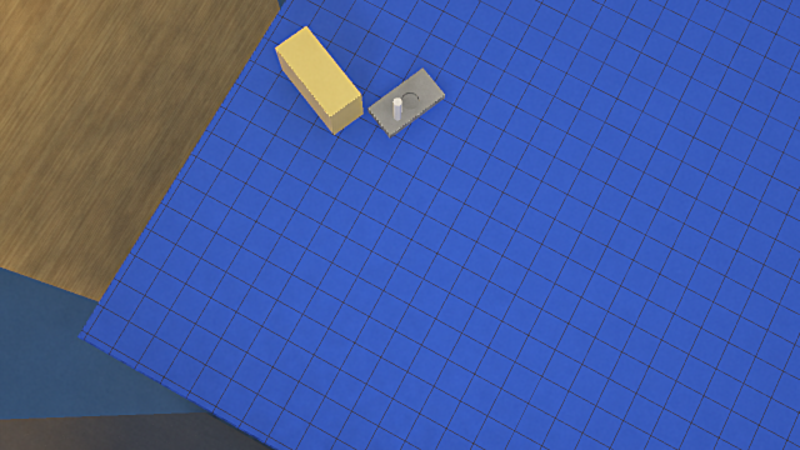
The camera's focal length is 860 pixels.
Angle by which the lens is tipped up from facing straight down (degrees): 12
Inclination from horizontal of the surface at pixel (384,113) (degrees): 1
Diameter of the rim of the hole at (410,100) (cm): 2.1
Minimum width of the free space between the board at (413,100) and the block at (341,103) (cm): 0.6
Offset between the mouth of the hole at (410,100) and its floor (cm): 0.5
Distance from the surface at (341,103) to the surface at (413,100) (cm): 9.9
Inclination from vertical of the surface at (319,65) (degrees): 90
